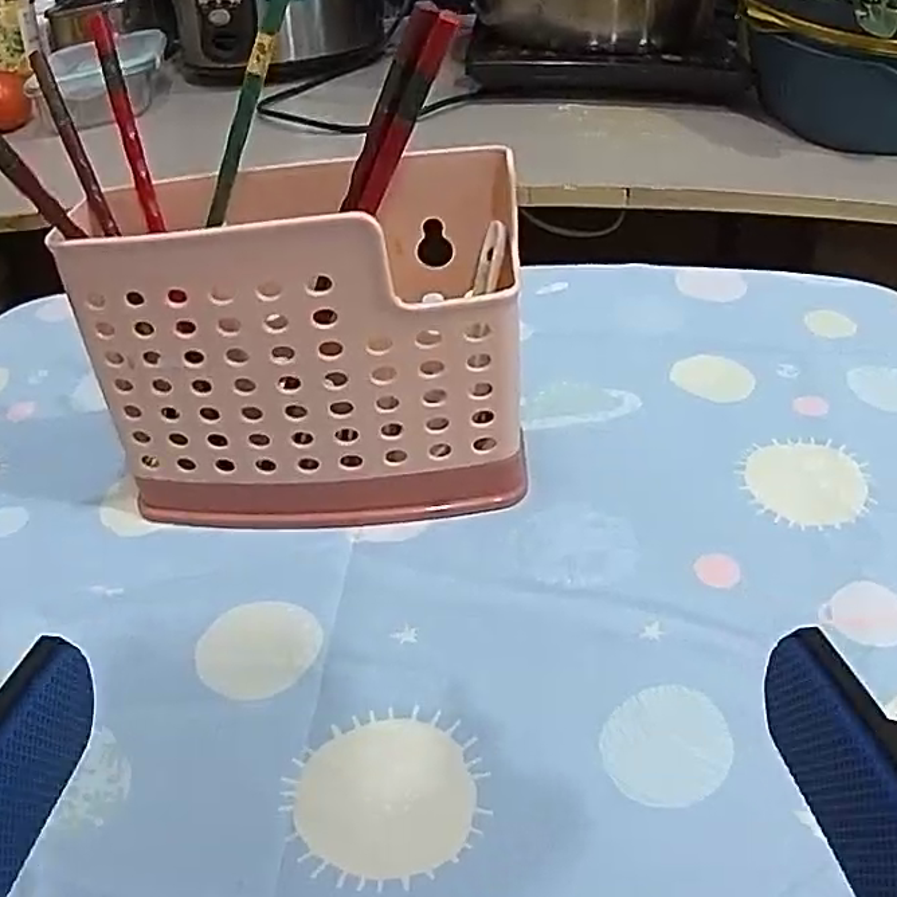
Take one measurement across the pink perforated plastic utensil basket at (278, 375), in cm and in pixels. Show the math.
Physical size ≈ 16.0 cm
Edge pixels: (277, 167), (313, 526)
Size in pixels = √((313 − 277)² + (526 − 167)²) = 361 px
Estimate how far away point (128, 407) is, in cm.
35.2
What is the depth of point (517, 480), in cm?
37.4
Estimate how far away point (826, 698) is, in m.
0.09
